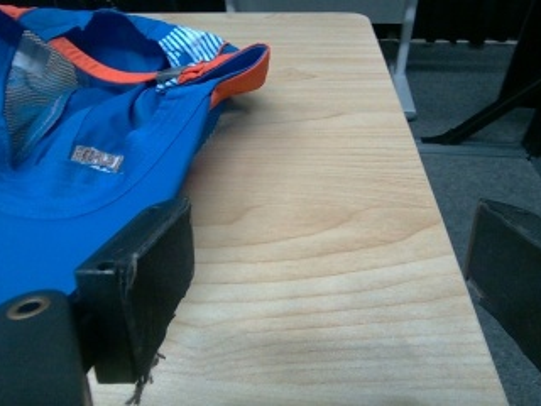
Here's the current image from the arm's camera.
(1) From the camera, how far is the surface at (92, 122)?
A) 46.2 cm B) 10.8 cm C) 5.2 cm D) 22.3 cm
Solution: D
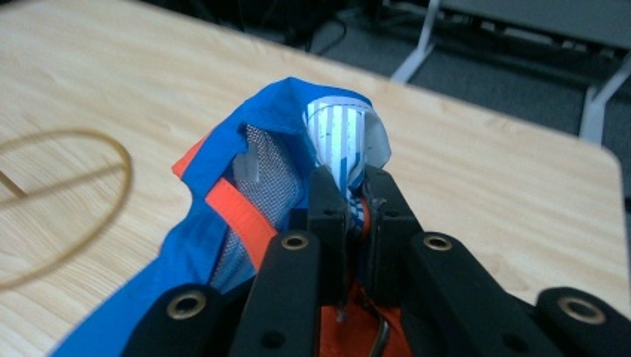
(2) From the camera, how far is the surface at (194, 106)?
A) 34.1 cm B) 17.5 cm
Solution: A
